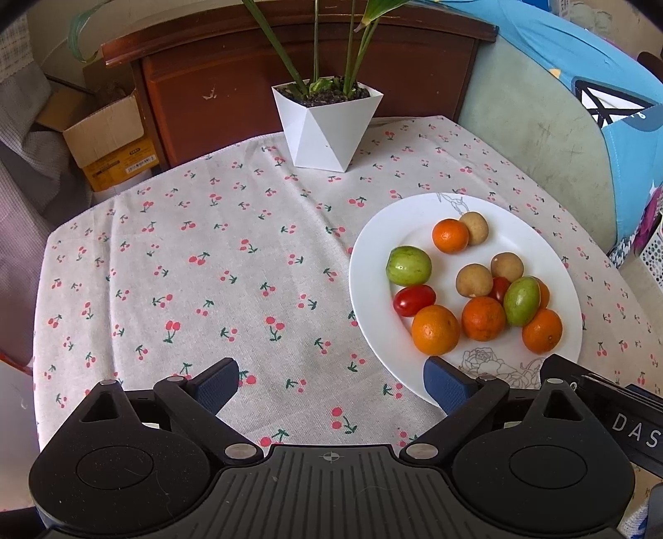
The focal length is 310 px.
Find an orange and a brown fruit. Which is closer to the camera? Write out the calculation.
Orange: at (436, 328), depth: about 18.0 cm
Brown fruit: at (473, 279), depth: about 20.6 cm
Comparison: 18.0 < 20.6
Answer: orange
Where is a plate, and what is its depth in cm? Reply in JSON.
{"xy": [406, 221], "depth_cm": 25.6}
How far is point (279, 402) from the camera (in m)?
0.179
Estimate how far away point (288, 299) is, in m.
0.223
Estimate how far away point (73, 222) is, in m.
0.258
